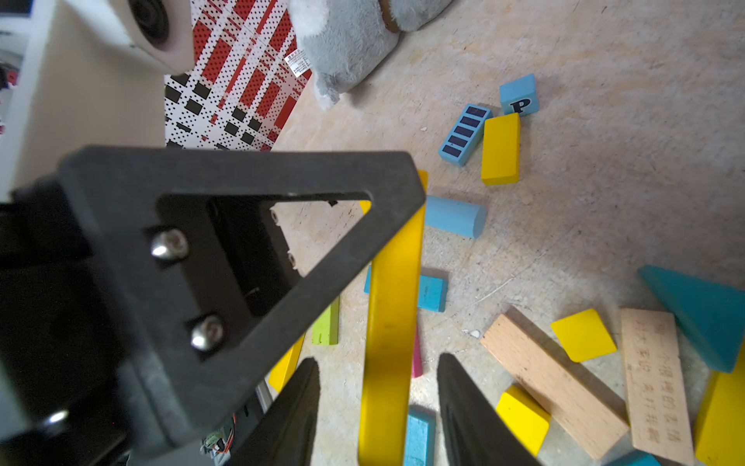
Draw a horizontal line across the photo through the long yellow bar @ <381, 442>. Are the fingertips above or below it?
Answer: above
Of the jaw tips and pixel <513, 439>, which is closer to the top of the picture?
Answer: the jaw tips
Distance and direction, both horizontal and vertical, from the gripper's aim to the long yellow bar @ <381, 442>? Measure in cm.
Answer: right by 0.2, down by 0.4
